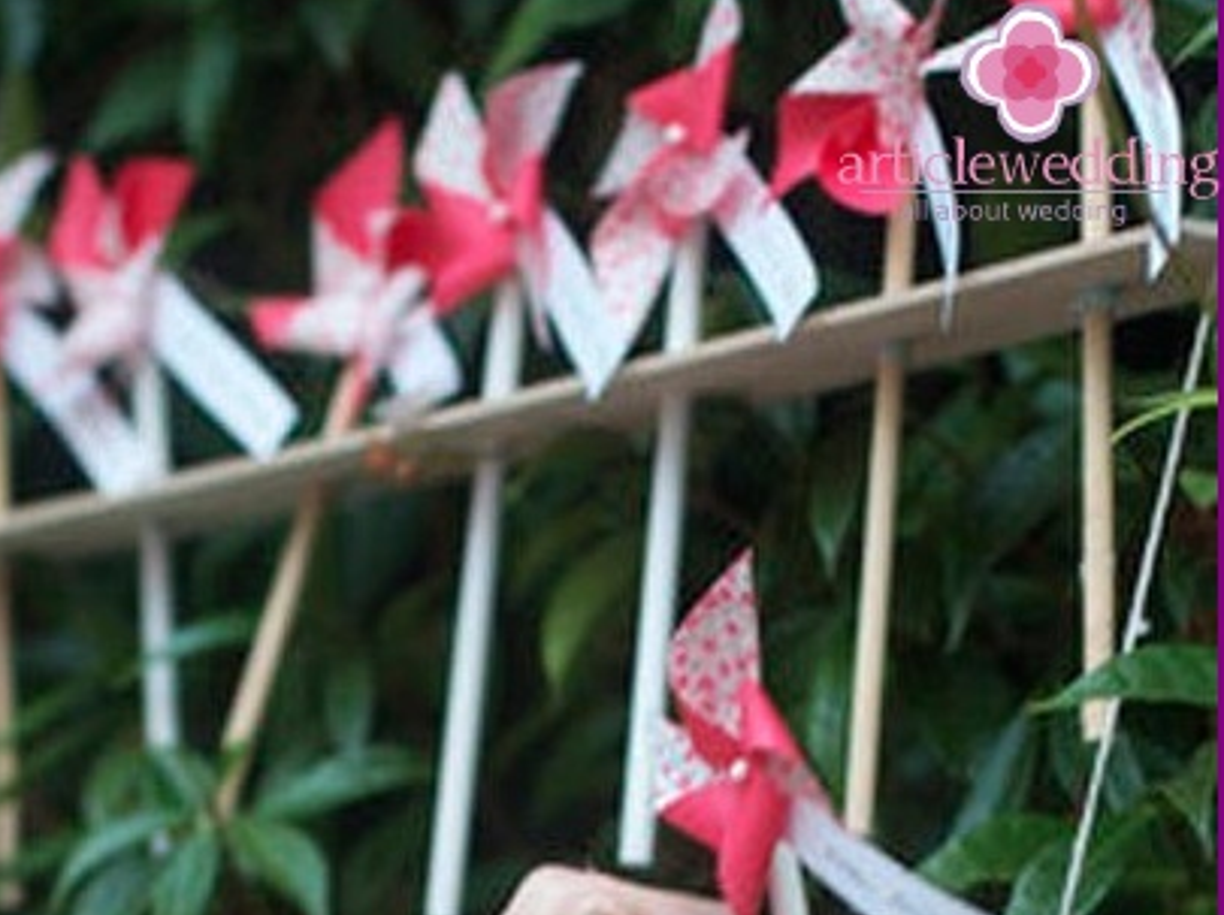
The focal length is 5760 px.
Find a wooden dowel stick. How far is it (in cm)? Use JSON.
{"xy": [1098, 433], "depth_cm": 143.6}
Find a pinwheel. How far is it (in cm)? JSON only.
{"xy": [524, 279], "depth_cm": 160.7}
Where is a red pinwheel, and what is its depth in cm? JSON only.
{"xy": [729, 744], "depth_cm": 142.6}
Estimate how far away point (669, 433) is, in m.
1.53
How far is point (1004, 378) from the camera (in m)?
1.53
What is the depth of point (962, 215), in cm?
143.1
